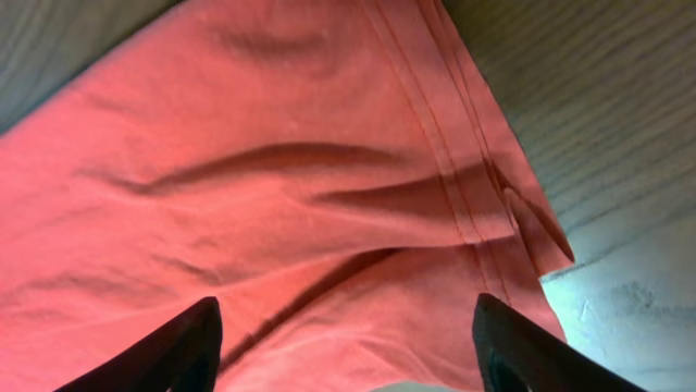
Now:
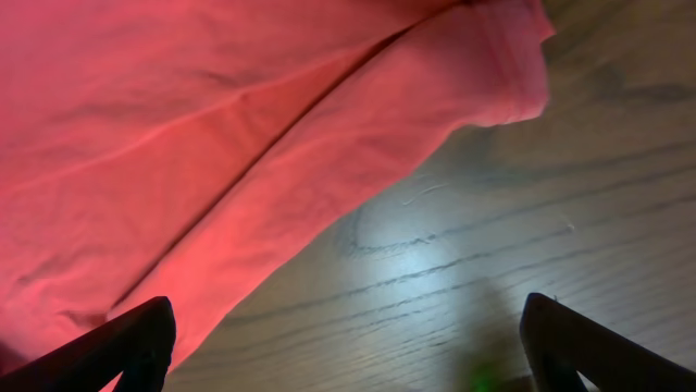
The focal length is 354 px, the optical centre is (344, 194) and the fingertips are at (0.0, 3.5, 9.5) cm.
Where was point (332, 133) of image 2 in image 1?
[329, 336]
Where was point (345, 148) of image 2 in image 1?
[344, 346]
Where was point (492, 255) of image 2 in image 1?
out of view
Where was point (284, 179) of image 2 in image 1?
[281, 366]
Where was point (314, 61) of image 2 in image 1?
[301, 262]
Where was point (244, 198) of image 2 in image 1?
[242, 379]
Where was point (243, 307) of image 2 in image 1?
out of view
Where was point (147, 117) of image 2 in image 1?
[129, 296]
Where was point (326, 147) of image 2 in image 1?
[324, 344]
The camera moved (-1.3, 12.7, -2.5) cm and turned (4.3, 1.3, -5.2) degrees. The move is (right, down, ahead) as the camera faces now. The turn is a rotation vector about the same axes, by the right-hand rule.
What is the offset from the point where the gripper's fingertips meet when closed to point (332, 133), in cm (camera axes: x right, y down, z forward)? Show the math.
Match in image 1: (329, 336)
Lens distortion: small
Corrected for the turn = (329, 336) rotated by (-4.3, -1.3, 5.2) degrees = (306, 366)
Parallax in y = 366 - 133 = 233 px
Pixels from centre = 366 - 194 = 172 px
Depth = (focal length * move down - pixels from centre * move ahead) / parallax = (354 * 12.7 - 172 * (-2.5)) / 233 = (4495.8 - (-430)) / 233 = 4925.8 / 233 = 21.1 cm
Right of the camera = (x - centre x) * depth / focal length = (332 - 344) * 21.1 / 354 = -0.7 cm
Down from the camera = (y - centre y) * depth / focal length = (133 - 194) * 21.1 / 354 = -3.6 cm
Offset = (right, down, depth) - fingertips = (-0.7, -3.6, 21.1) - (0.0, 3.5, 9.5) = (-0.7, -7.1, 11.6) cm
Between the fingers? no
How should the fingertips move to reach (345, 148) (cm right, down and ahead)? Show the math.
Match in image 1: (344, 346)
Lens distortion: small
Corrected for the turn = (344, 346) rotated by (-4.3, -1.3, 5.2) degrees = (320, 378)
Parallax in y = 378 - 148 = 230 px
Pixels from centre = 378 - 194 = 184 px
Depth = (focal length * move down - pixels from centre * move ahead) / parallax = (354 * 12.7 - 184 * (-2.5)) / 230 = (4495.8 - (-460)) / 230 = 4955.8 / 230 = 21.5 cm
Right of the camera = (x - centre x) * depth / focal length = (345 - 344) * 21.5 / 354 = 0.1 cm
Down from the camera = (y - centre y) * depth / focal length = (148 - 194) * 21.5 / 354 = -2.8 cm
Offset = (right, down, depth) - fingertips = (0.1, -2.8, 21.5) - (0.0, 3.5, 9.5) = (0.1, -6.3, 12.0) cm
Between the fingers? no
